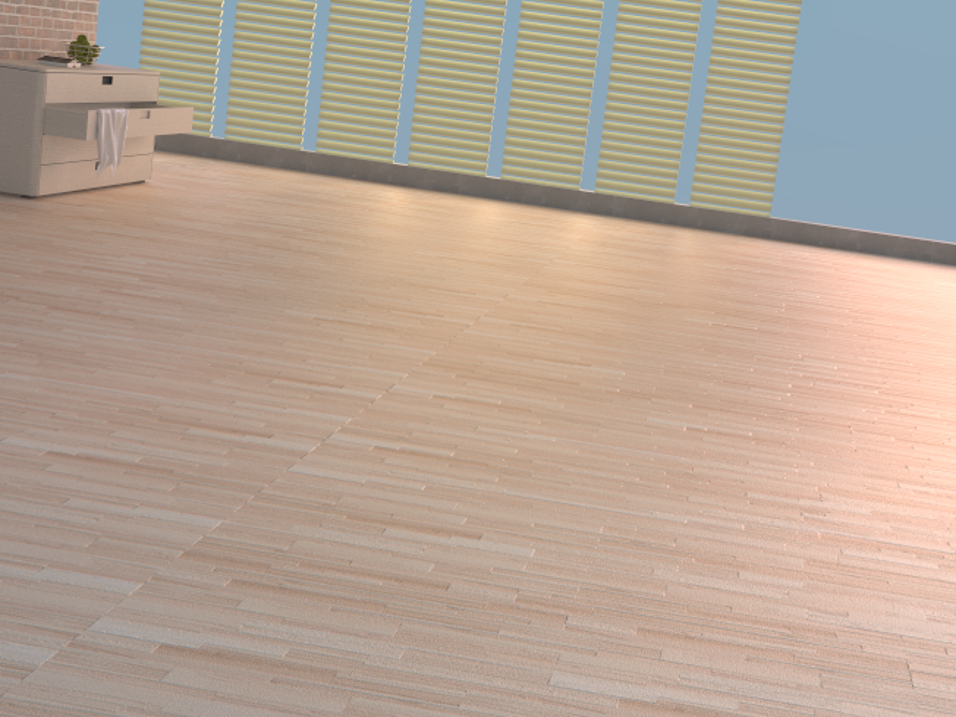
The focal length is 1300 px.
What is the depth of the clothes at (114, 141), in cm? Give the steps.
Opposite edges: (114, 108), (114, 174)
Actual size ≈ 32.0 cm
Apparent size = 174 - 108 = 66 px
Distance from the camera = focal length × actual size / apparent size = 1300 × 32.0 / 66 = 630.3 cm
